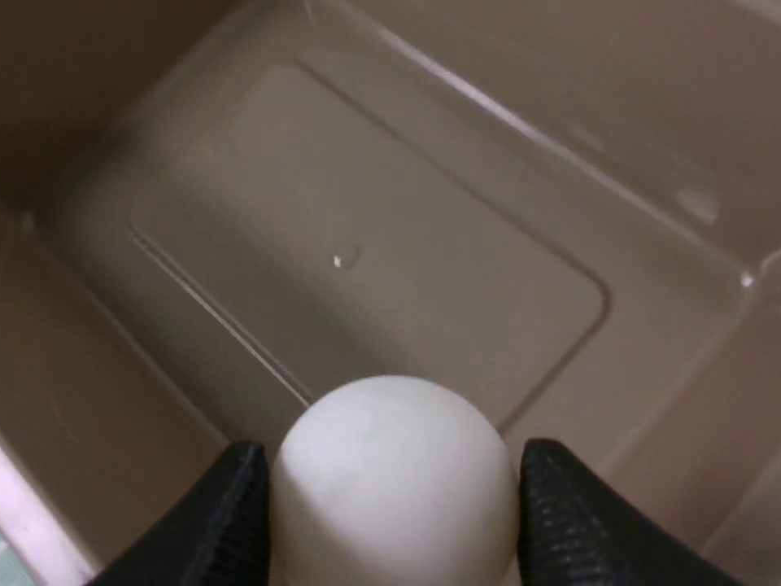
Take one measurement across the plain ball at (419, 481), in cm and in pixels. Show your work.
Physical size ~ 3.6 cm
Opposite edges: (272, 481), (515, 481)
Size in the image = 515 - 272 = 243 px
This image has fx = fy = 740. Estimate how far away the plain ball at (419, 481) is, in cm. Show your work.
Depth = focal length * physical size / size in the image = 740 * 3.6 / 243 = 11.0 cm
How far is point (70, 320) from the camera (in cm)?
26.8
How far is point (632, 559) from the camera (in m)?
0.08
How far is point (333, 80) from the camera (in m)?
0.31
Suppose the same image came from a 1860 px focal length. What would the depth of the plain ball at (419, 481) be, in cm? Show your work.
Depth = focal length * physical size / size in the image = 1860 * 3.6 / 243 = 27.6 cm
